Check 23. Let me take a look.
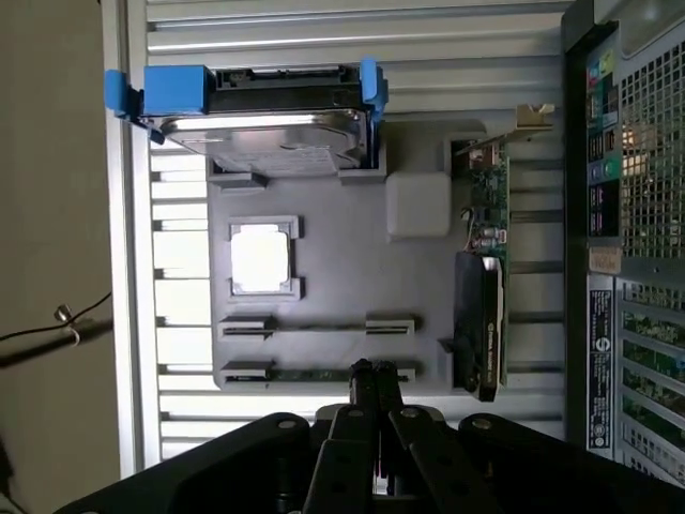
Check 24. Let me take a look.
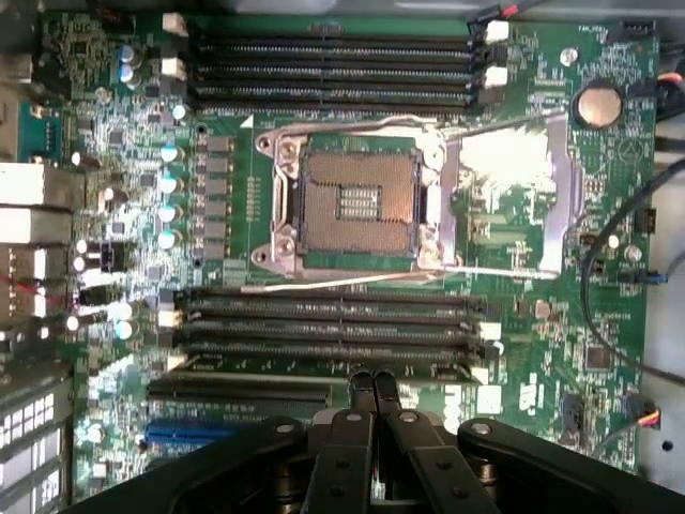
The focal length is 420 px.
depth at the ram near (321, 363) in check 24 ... 8.1 inches
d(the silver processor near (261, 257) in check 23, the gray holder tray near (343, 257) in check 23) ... 2.4 inches
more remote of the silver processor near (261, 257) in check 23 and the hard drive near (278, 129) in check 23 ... The silver processor
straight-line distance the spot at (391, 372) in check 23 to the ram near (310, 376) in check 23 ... 7.2 inches
